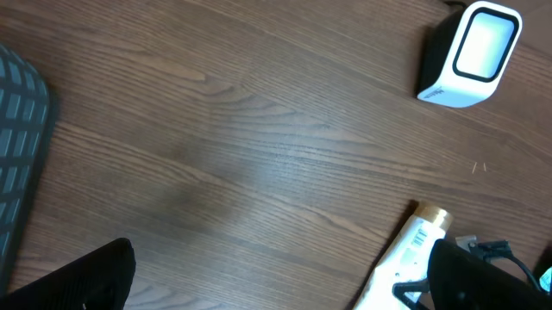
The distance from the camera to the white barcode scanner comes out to 35.9 cm.
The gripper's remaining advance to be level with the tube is 21.2 cm.
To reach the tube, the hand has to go right.
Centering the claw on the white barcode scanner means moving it 25.6 cm to the right and 5.0 cm up.
